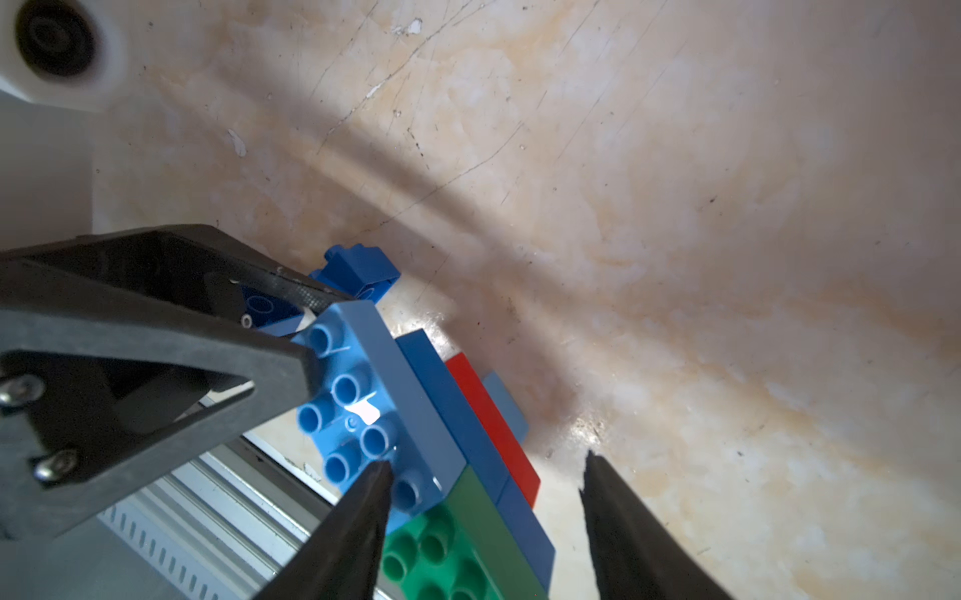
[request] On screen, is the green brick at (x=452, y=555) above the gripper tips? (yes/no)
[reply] No.
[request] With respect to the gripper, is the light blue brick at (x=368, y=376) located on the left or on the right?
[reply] From what I can see, left.
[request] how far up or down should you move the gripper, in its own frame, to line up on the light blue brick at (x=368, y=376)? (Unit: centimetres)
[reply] Go 2.1 cm up.
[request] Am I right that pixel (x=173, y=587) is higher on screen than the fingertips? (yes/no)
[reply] No.
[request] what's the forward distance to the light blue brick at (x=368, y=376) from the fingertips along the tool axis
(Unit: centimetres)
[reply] Something like 1.9 cm.
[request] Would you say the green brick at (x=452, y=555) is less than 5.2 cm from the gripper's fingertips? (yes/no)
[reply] yes
